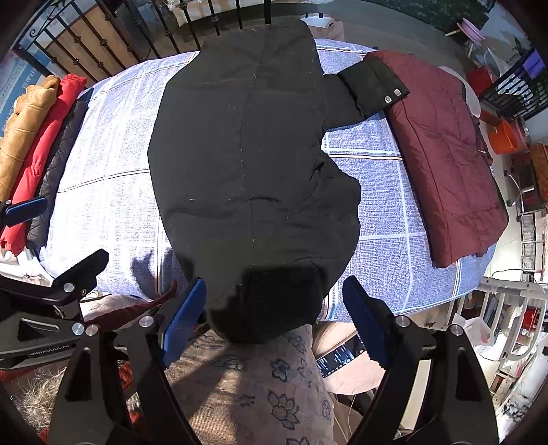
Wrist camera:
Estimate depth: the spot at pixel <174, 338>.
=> 7.3 cm
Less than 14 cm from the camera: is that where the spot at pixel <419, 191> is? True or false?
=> false
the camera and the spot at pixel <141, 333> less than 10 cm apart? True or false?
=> true
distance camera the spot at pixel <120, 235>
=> 33.6 cm
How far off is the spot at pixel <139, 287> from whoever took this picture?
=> 32.7 cm
